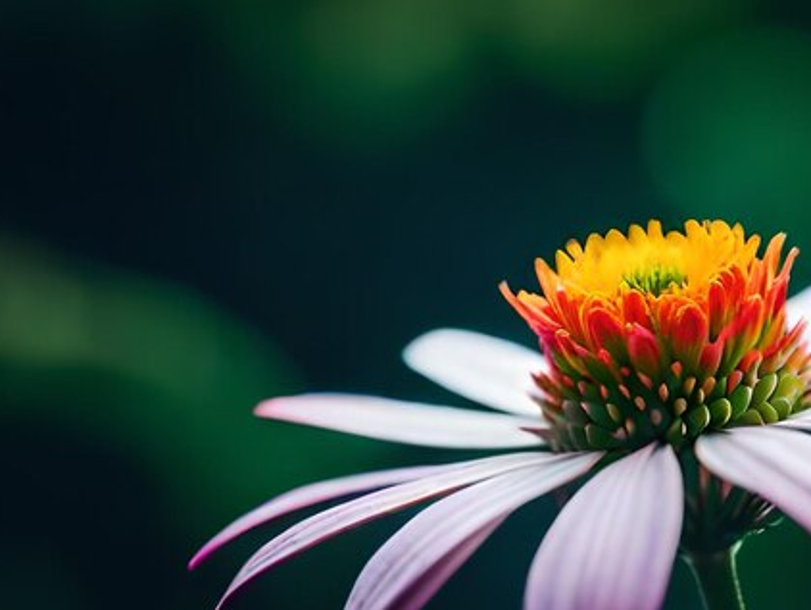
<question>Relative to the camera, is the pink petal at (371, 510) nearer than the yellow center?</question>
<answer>yes</answer>
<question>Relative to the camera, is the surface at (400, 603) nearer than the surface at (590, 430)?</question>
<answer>yes</answer>
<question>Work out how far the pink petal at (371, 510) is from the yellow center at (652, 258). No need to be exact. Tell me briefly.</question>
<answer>That's roughly 5 centimeters.</answer>
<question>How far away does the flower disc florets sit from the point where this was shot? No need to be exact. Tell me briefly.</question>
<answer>Roughly 16 centimeters from the viewpoint.</answer>
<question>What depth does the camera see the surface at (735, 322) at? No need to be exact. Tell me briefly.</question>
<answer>16 centimeters or so.</answer>
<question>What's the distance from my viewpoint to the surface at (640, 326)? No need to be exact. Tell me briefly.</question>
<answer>Maybe 16 centimeters.</answer>
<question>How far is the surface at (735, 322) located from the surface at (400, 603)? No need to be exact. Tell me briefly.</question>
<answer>5 centimeters or so.</answer>
